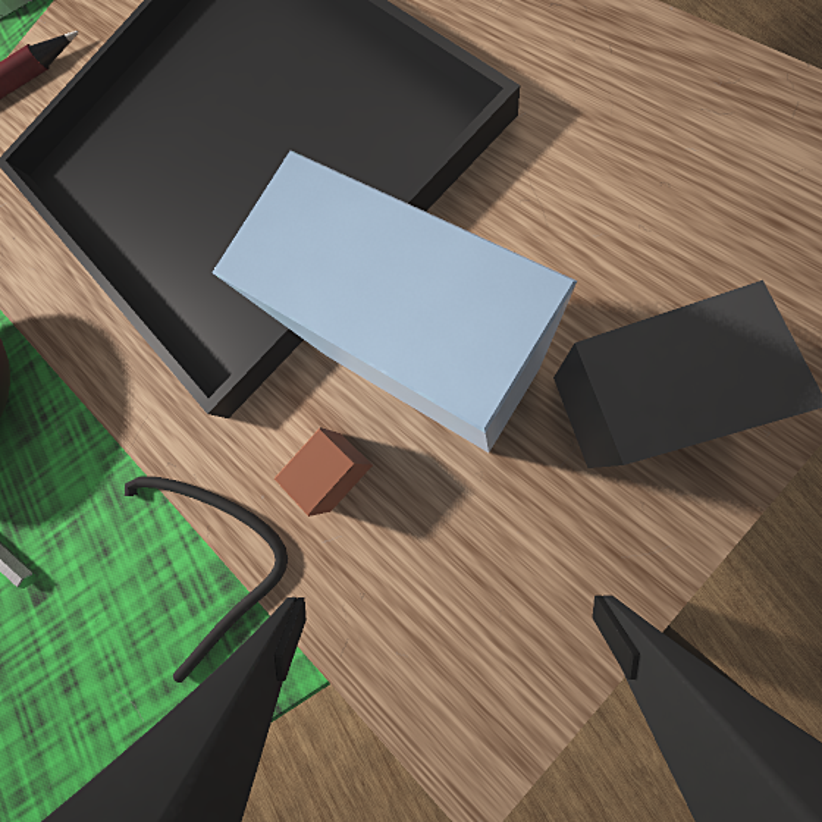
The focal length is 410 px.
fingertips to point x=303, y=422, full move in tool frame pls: 6.7 centimeters to the left, 3.5 centimeters up and 9.0 centimeters forward in the hand's frame.
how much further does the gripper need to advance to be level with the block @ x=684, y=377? 1.9 centimeters.
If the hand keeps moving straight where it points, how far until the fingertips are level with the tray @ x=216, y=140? Around 16.3 centimeters to go.
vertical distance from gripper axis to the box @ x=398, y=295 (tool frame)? 9.4 centimeters up.
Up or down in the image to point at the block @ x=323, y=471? In the picture, up.
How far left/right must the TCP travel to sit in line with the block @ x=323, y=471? Around 4.9 centimeters to the left.
